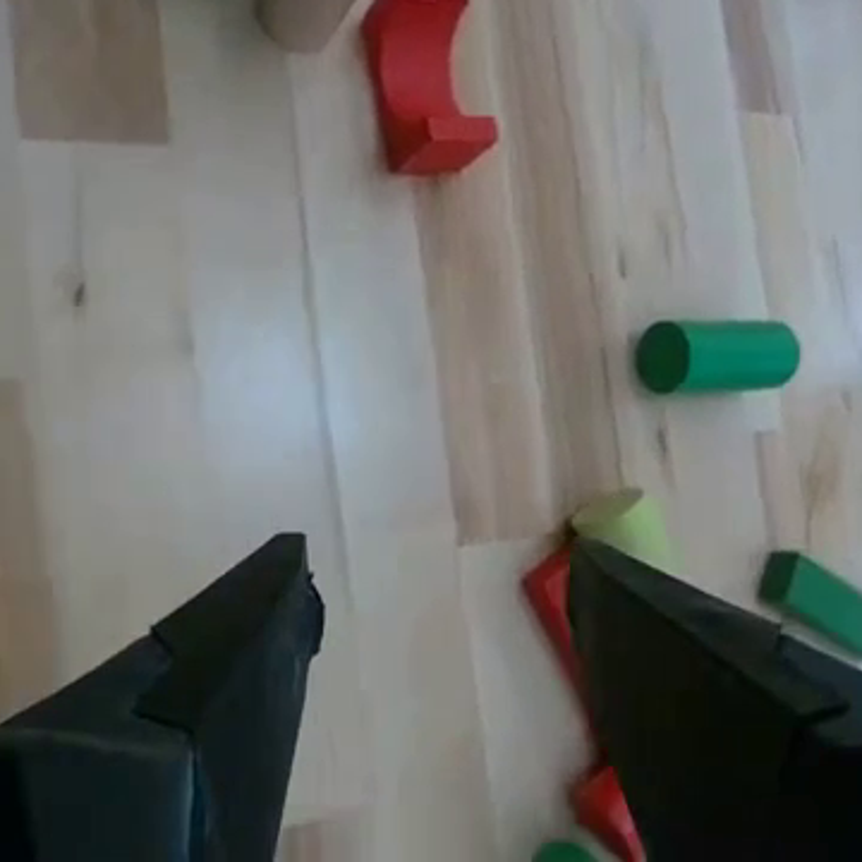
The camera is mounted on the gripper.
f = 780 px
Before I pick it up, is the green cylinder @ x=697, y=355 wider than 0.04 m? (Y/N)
N
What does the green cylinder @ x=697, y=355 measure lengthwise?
about 0.068 m
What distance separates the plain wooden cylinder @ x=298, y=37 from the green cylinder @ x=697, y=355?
about 0.189 m
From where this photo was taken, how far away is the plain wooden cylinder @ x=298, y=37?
about 0.268 m
